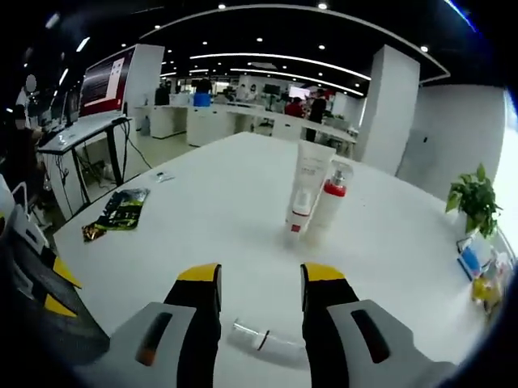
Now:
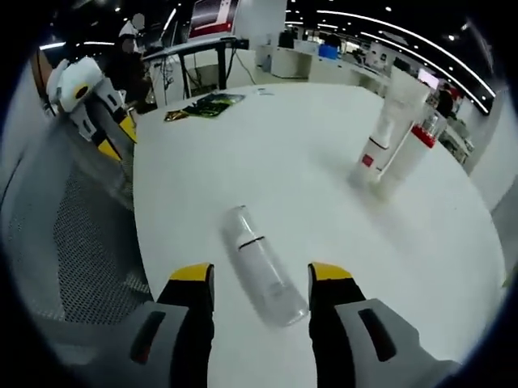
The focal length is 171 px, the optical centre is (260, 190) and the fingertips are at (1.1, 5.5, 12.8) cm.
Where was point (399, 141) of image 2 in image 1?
[315, 200]
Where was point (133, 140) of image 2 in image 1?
[75, 284]
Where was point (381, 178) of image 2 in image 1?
[307, 229]
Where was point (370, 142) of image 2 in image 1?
[293, 215]
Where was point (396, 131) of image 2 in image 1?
[312, 197]
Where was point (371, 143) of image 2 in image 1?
[294, 215]
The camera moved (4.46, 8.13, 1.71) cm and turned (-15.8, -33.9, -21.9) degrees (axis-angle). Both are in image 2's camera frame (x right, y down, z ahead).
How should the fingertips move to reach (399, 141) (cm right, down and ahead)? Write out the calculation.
Match in image 1: (315, 200)
Lens distortion: too large to triangulate
Depth by eye ≈ 16.8 cm
Right of the camera ≈ 18.8 cm
Down from the camera ≈ -6.8 cm
Offset = (right, down, depth) - fingertips = (18.8, -6.8, 16.8) - (1.1, 5.5, 12.8) = (17.7, -12.3, 4.0) cm
Would the fingertips close on that exact spot? no
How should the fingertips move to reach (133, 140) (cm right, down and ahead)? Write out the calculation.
Match in image 1: (75, 284)
Lens distortion: too large to triangulate
Depth by eye ≈ 20.5 cm
Right of the camera ≈ -19.8 cm
Down from the camera ≈ -7.9 cm
Offset = (right, down, depth) - fingertips = (-19.8, -7.9, 20.5) - (1.1, 5.5, 12.8) = (-20.9, -13.4, 7.7) cm
Would the fingertips close on that exact spot? no
